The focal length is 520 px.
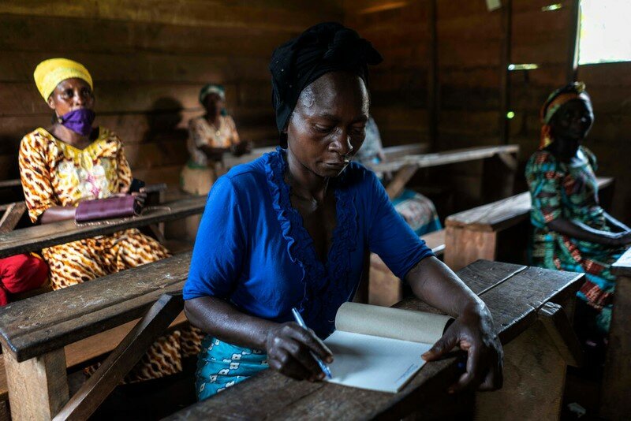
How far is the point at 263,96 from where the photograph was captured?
6.89 m

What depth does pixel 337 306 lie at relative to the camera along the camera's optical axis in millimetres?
1582

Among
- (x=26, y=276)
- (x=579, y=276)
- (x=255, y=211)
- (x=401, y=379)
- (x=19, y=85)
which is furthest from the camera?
(x=19, y=85)

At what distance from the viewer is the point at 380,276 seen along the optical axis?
3.29 meters

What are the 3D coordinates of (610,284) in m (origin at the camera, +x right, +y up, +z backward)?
(1.69, -0.42, -2.96)

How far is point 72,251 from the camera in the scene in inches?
108

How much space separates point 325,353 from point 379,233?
67 cm

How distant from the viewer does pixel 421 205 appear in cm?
525

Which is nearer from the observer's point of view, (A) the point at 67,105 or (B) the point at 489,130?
(A) the point at 67,105

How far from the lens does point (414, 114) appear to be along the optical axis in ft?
23.3

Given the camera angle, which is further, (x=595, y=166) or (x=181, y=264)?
(x=595, y=166)

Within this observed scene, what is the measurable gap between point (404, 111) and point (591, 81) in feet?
7.89

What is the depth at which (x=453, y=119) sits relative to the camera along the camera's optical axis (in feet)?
22.0

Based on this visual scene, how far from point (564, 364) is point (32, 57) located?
16.4ft

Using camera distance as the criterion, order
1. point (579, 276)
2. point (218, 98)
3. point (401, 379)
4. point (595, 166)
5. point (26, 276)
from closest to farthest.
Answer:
point (401, 379) < point (579, 276) < point (26, 276) < point (595, 166) < point (218, 98)

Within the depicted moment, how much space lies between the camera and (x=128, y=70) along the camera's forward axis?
5.54 m

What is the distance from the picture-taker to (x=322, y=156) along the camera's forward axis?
143 centimetres

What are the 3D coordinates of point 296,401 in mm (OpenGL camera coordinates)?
(-38, -391, -1056)

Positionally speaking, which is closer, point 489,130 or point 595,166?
point 595,166

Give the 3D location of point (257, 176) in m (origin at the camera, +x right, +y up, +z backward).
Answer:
(-0.17, 0.10, -1.50)

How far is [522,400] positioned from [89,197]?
2.50 metres

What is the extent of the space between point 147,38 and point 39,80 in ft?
9.14

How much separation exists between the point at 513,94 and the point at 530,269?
470cm
